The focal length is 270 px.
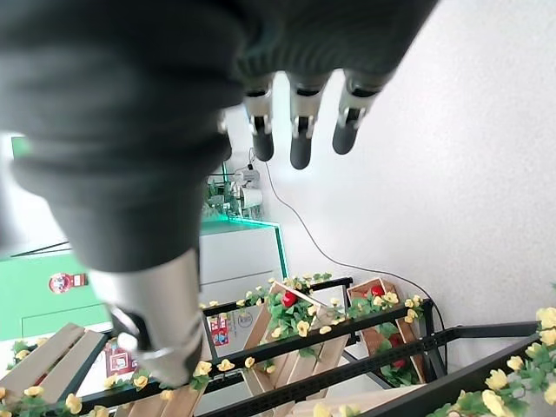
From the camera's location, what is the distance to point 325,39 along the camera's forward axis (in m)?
0.07

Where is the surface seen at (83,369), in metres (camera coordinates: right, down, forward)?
(-0.489, 0.399, 0.742)

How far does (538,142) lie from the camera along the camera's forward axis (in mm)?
631

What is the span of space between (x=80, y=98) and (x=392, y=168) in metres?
1.17

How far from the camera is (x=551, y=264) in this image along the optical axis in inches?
24.84

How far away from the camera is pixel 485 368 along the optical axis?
0.42 metres

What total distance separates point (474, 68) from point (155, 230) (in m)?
0.99

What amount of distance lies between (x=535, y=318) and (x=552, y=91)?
0.53 metres

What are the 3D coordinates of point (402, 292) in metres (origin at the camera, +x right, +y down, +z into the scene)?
(0.542, 0.277, 1.083)

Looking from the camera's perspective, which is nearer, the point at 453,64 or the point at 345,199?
the point at 453,64

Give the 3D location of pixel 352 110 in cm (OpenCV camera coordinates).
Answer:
(4.7, -5.9, 14.7)

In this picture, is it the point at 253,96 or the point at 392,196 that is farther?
the point at 392,196

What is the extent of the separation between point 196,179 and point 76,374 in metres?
0.90

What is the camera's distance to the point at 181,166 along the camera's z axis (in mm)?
62

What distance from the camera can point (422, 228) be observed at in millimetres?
962

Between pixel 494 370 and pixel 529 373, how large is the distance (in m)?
0.05

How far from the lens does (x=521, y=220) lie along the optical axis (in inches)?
26.83

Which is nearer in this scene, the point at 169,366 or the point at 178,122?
the point at 178,122

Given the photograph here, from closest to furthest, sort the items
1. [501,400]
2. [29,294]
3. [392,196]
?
[501,400] → [392,196] → [29,294]

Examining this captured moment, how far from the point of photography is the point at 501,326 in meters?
0.72

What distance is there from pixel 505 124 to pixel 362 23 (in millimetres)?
871

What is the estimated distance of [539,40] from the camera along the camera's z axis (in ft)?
1.97

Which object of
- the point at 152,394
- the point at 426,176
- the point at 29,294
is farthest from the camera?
the point at 29,294
